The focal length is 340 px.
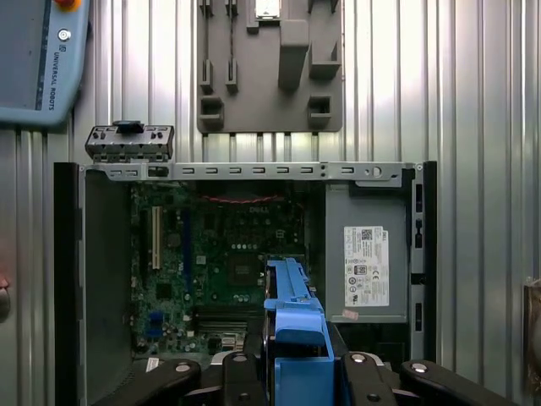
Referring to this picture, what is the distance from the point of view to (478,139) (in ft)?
1.57

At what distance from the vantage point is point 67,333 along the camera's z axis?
0.31 meters

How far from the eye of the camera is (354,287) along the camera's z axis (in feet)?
1.05

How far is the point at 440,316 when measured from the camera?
1.569 feet

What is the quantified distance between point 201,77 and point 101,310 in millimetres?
320

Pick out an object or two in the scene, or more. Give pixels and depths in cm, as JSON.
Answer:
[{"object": "blue carrier rail", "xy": [292, 317], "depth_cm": 12.9}, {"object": "grey power-supply box", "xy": [368, 263], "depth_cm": 32.1}, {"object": "motherboard", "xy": [229, 255], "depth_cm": 46.1}]

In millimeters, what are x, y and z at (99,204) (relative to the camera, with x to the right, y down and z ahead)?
(-182, -4, 354)

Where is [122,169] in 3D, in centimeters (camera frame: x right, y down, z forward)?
(-13.8, -3.5, 31.0)

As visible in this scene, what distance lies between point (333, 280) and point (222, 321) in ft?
0.68

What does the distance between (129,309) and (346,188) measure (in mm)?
344

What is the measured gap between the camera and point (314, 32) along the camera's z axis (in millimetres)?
474

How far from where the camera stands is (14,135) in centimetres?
48.7

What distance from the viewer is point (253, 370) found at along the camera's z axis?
0.337 ft

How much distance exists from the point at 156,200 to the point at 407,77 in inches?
15.68

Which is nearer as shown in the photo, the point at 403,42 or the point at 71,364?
the point at 71,364

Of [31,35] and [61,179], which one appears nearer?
[61,179]

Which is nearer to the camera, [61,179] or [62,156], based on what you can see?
[61,179]

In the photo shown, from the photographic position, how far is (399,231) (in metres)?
0.32
